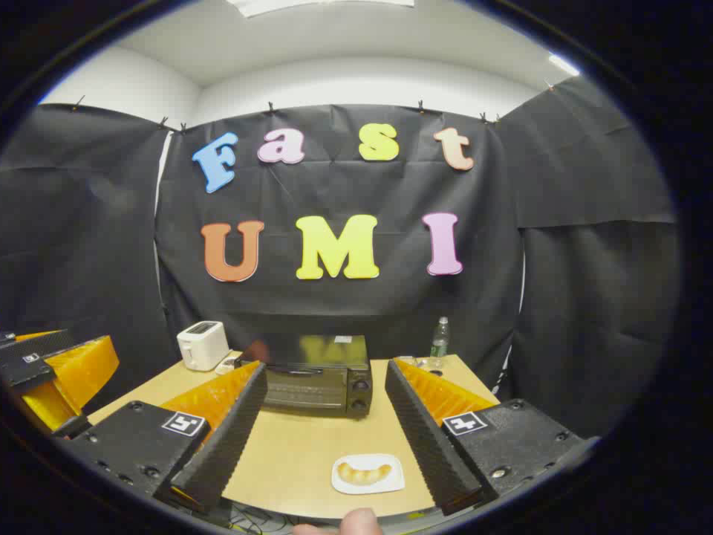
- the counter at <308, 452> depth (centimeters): 37.1
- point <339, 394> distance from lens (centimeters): 52.6
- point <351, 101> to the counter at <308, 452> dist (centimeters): 172.3
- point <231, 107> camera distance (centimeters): 97.3
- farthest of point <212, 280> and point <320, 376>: point <212, 280>
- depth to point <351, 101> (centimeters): 106.9
